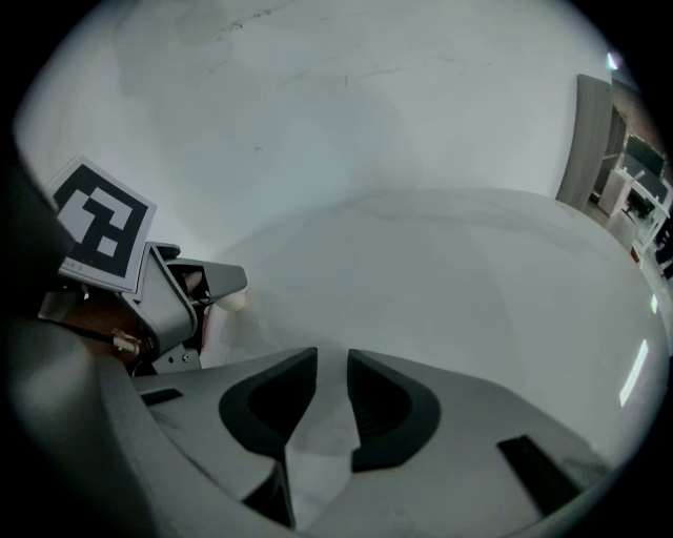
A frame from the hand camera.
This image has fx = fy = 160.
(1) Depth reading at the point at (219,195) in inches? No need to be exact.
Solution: Around 9 inches
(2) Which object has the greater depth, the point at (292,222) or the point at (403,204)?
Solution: The point at (292,222)
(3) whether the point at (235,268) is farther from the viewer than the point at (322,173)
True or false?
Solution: False
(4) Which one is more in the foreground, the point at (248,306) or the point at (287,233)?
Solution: The point at (248,306)
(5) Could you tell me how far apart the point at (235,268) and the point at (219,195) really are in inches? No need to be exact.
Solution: Around 7 inches
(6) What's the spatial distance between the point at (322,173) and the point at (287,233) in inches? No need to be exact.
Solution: Around 4 inches
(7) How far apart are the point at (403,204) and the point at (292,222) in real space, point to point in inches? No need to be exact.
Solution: Around 7 inches
